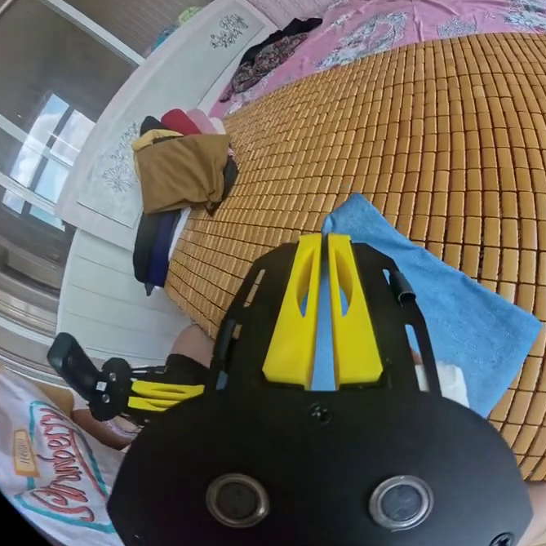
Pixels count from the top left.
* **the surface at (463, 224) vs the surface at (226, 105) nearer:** The surface at (463, 224)
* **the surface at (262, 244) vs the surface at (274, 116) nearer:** The surface at (262, 244)
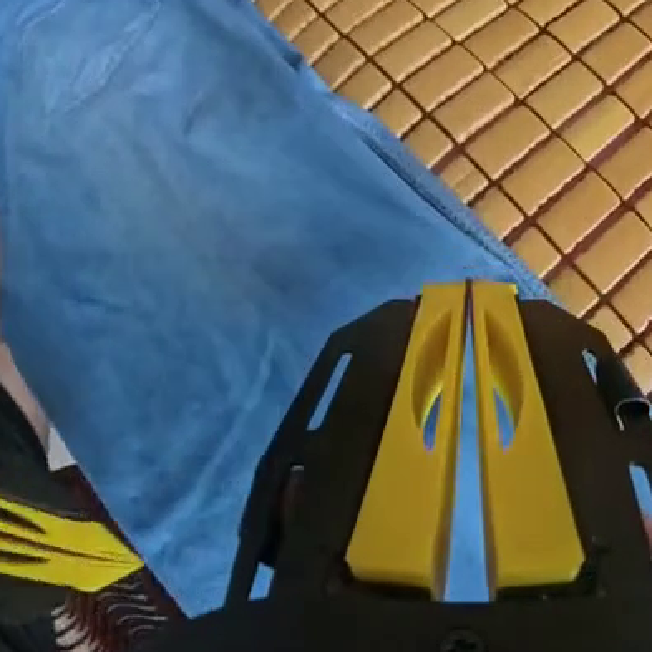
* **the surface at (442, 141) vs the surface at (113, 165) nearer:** The surface at (442, 141)
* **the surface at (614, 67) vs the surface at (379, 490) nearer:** The surface at (379, 490)
